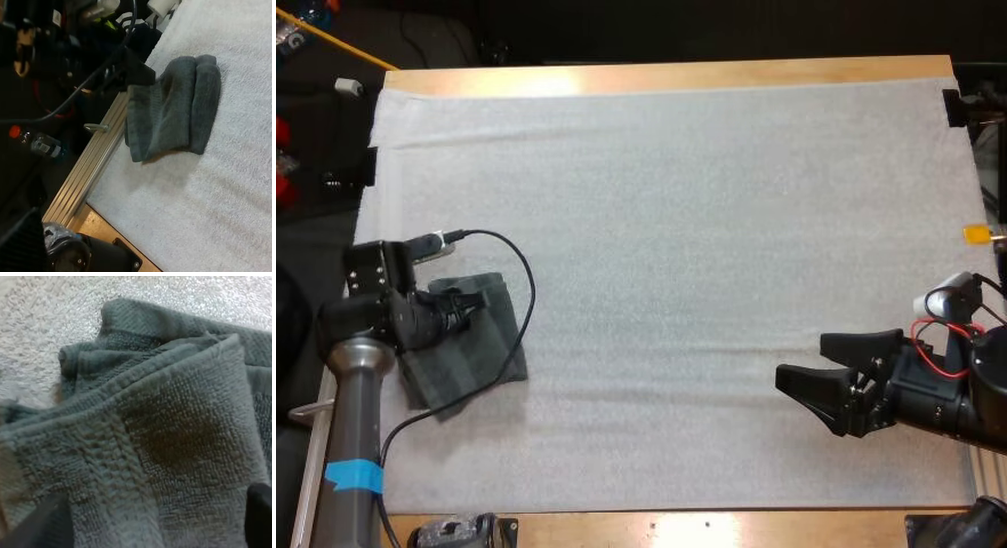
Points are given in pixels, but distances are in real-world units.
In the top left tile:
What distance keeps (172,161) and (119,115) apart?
20.3 cm

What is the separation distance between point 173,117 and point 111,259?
23.0 cm

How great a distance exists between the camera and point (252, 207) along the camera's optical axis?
1.463ft

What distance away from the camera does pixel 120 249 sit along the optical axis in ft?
1.87

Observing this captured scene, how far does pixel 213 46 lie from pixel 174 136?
0.17m

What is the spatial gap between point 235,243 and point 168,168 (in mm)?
176

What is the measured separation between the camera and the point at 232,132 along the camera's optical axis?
20.33 inches

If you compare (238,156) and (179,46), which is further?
(179,46)

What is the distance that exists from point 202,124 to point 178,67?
110mm

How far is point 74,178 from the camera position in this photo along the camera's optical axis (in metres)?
0.78

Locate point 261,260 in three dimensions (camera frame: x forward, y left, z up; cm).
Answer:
(41.0, -13.6, -13.5)

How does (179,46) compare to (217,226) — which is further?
(179,46)

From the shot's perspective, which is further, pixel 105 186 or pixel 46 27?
pixel 105 186

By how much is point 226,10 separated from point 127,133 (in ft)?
0.85

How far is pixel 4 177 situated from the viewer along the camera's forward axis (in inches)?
93.88

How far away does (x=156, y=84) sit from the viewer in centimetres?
66.7

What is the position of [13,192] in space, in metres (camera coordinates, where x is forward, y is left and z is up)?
(2.449, 0.763, -0.352)

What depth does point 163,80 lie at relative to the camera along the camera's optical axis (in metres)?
0.65

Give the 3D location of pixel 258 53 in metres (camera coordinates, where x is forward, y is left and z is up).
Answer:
(0.539, -0.172, 0.117)

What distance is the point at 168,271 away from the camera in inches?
19.75

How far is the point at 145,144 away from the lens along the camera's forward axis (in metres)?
0.63
